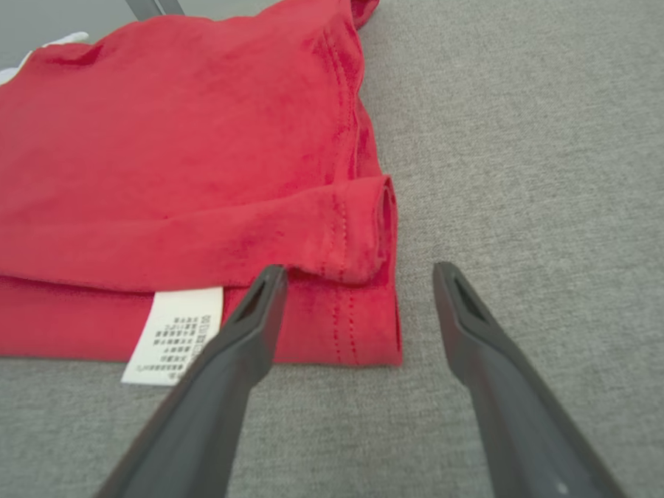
Question: In this picture, how far from the camera is the garment at x=131, y=164, in cm? Tell me briefly.
Answer: Looks like 17.9 centimetres.

Question: Distance of the spot at x=300, y=261 from the lens, in cm? Tell me briefly.
Answer: The camera is 11.6 centimetres from the spot at x=300, y=261.

Question: does the spot at x=642, y=125 exceed 10 centimetres in distance from the camera
Write 1 for yes and 0 for no.
Answer: 1

Question: Report the depth value at the spot at x=263, y=421. (Unit: cm) Tell me briefly.
Answer: Roughly 11.0 centimetres.

Question: Need depth of the spot at x=276, y=54 from the camera. (Unit: cm) Tell me briefly.
Answer: Approximately 18.4 centimetres.

